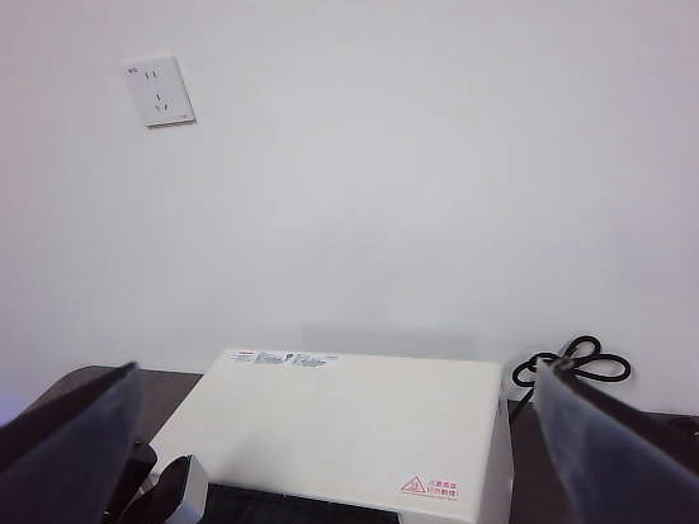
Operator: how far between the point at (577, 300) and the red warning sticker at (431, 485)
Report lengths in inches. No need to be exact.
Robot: 14 inches
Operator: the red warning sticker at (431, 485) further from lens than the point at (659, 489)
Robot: yep
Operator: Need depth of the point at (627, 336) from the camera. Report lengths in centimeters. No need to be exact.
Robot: 74 centimeters
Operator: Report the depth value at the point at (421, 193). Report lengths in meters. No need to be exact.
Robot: 0.73 meters
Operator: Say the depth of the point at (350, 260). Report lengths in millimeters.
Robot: 818 millimeters
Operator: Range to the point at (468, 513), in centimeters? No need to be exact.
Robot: 46 centimeters
